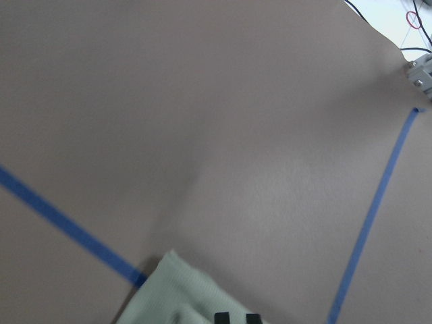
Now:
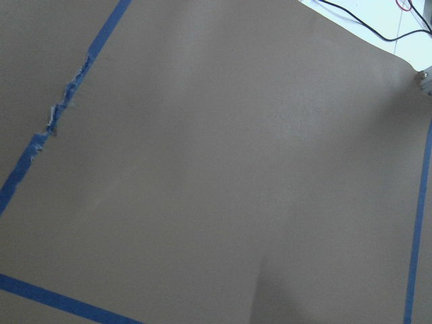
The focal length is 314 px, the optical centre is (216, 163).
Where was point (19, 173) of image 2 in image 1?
out of view
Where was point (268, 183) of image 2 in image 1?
[223, 107]
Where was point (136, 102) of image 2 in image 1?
out of view
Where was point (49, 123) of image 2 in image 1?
out of view
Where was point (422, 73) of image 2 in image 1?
[412, 62]
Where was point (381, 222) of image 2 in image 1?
[334, 183]
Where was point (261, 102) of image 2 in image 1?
[238, 32]
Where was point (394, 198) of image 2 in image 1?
[354, 166]
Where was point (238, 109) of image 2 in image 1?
[212, 30]
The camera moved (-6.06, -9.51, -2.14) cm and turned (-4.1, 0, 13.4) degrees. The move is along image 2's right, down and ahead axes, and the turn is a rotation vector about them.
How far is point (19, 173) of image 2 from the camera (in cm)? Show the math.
Match in image 1: out of view, so can't triangulate
Estimated depth ≈ 25.3 cm
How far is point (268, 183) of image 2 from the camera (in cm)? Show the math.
Match in image 1: (223, 107)
Lens distortion: small
Corrected for the turn = (223, 107) rotated by (4.1, 0, -13.4) degrees = (207, 84)
Disparity in y = 84 − 183 = -99 px
Pixels from centre = 84 − 163 = -79 px
Depth = (focal length × move down − pixels from centre × move ahead) / disparity = (314 × (-9.51) − (-79) × (-2.14)) / (-99) = (-2986.14 − 169.06) / (-99) = -3155.2 / (-99) = 31.9 cm
